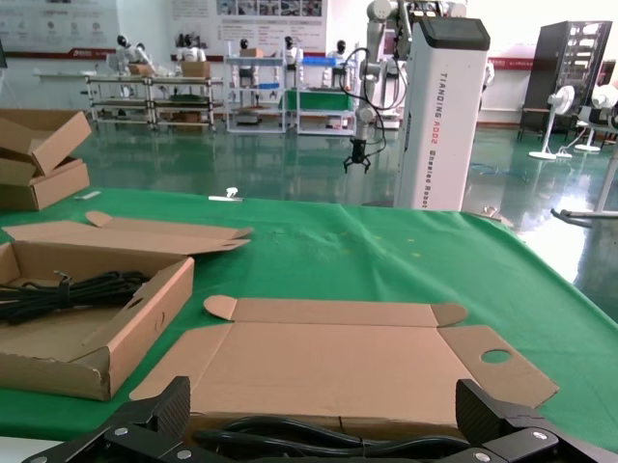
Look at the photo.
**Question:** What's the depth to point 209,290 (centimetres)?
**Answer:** roughly 46.3 centimeters

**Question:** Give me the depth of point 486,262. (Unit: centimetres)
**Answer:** roughly 56.5 centimeters

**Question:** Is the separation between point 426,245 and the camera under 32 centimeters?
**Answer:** no

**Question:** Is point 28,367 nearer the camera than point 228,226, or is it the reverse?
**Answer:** point 28,367

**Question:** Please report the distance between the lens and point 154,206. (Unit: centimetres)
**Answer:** roughly 72.7 centimeters

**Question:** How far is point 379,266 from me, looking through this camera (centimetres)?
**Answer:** roughly 53.7 centimeters

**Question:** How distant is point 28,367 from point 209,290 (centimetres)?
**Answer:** roughly 19.7 centimeters

